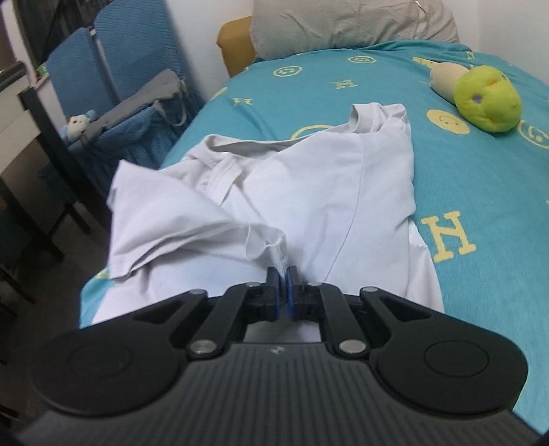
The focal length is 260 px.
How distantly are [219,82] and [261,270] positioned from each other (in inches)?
41.42

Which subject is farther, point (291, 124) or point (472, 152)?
point (291, 124)

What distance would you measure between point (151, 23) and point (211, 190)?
1056mm

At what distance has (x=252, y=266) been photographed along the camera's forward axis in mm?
158

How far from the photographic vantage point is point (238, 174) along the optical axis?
0.724 feet

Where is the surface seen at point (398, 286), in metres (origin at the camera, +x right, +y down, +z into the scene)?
(0.065, 0.040, 0.124)

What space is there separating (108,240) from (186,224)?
1093 millimetres

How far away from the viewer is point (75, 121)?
32.73 inches

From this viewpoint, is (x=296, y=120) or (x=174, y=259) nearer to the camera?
(x=174, y=259)

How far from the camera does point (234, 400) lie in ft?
0.131

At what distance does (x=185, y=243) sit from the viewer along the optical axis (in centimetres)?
16.6

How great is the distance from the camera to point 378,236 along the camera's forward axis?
15.8 centimetres

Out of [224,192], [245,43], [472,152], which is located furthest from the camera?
[245,43]

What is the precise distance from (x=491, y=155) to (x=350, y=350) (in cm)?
33.8

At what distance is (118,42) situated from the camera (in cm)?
77.2

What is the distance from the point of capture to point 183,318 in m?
0.072

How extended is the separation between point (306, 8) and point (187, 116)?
1.800 feet

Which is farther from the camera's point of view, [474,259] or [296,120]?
[296,120]

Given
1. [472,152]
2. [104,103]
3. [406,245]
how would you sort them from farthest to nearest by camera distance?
[104,103] → [472,152] → [406,245]

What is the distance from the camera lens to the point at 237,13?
0.757 m

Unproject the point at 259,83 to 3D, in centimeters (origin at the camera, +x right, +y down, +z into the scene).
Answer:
(-4.7, -32.1, 57.1)

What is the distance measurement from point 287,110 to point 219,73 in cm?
73.6

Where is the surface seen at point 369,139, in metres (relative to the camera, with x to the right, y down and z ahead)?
(0.080, -0.066, 0.209)
